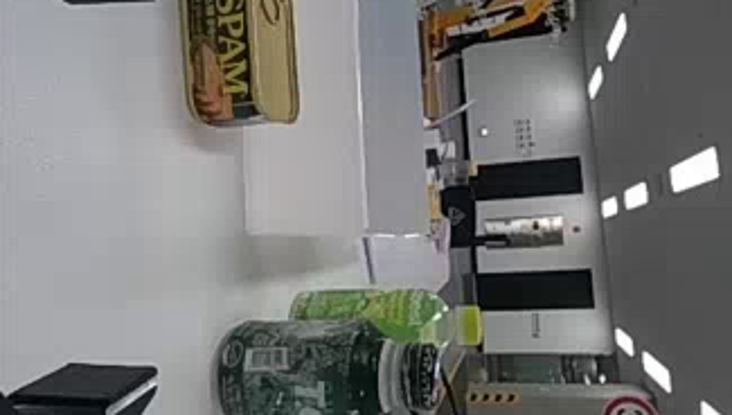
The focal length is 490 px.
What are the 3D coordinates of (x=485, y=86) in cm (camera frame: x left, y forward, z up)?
(-208.3, 830.9, 210.1)

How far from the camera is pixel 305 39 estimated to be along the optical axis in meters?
0.335

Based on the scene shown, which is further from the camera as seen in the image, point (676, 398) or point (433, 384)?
point (676, 398)

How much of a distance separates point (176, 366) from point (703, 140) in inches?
200.54

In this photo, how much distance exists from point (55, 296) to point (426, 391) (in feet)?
0.650

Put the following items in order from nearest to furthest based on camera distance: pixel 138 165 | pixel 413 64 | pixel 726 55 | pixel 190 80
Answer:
1. pixel 138 165
2. pixel 190 80
3. pixel 413 64
4. pixel 726 55

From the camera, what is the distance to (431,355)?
0.984 ft

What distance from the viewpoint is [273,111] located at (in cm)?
30.3

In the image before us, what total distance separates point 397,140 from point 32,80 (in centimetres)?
43.2

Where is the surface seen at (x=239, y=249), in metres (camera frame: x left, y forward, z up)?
(0.087, 0.347, -0.028)

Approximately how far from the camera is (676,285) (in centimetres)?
508.0

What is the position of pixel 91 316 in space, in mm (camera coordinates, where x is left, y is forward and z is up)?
(121, 225, -48)

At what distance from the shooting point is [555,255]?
27.336 feet

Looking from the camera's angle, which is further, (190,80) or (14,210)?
(190,80)

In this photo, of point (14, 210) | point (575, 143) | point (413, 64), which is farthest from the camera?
point (575, 143)

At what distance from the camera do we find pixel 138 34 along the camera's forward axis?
261 mm

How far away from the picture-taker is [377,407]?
293 mm

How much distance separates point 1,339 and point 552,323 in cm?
902.6

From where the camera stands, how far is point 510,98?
8.196m

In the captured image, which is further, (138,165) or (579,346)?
(579,346)

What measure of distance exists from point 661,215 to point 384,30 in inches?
233.40

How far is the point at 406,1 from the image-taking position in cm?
58.4

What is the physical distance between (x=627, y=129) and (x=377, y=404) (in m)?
7.277
